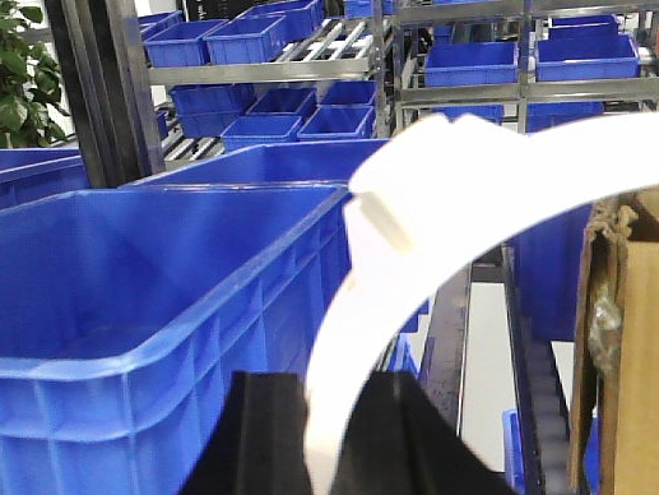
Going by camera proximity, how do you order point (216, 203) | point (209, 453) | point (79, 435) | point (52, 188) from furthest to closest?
point (52, 188) → point (216, 203) → point (79, 435) → point (209, 453)

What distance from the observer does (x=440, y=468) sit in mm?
81

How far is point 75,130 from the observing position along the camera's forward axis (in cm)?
85.3

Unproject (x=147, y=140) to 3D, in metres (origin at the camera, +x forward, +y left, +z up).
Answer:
(0.891, 0.257, 0.150)

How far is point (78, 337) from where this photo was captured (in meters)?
0.668

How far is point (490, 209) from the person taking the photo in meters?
0.094

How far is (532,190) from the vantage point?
0.307 ft

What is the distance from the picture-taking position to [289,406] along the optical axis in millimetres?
96

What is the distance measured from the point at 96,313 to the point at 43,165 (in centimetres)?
28.9

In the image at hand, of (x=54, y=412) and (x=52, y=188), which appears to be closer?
(x=54, y=412)

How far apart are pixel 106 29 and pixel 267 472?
2.862 ft

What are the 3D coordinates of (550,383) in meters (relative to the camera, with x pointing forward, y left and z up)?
(0.527, -0.182, -0.112)

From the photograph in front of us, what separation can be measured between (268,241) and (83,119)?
0.384 m

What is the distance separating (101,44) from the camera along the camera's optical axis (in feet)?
2.780

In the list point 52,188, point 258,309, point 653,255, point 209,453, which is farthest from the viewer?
point 52,188

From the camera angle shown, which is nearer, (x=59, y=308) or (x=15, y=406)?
(x=15, y=406)

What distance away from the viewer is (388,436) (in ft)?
0.305

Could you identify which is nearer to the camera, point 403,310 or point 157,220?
point 403,310

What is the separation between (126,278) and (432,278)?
636 mm

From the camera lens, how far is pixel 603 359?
29.6 cm

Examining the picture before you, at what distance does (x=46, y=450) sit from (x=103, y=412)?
3.1cm

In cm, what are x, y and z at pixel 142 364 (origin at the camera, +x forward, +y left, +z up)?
(23.6, 7.0, -4.4)

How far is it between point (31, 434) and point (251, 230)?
16.22 inches
